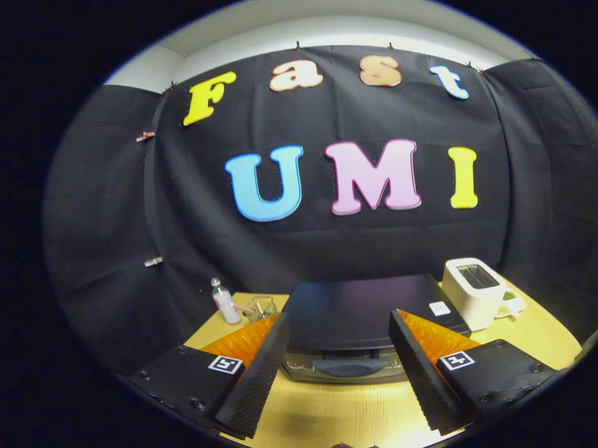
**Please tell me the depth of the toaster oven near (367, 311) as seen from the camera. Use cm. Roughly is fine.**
31 cm, roughly.

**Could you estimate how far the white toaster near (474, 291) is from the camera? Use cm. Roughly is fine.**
30 cm or so.

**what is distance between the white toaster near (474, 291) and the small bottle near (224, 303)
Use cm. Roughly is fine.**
The distance is about 68 cm.

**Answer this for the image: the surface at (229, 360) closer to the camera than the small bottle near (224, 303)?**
yes

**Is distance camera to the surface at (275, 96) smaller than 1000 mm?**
yes

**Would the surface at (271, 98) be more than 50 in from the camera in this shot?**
no

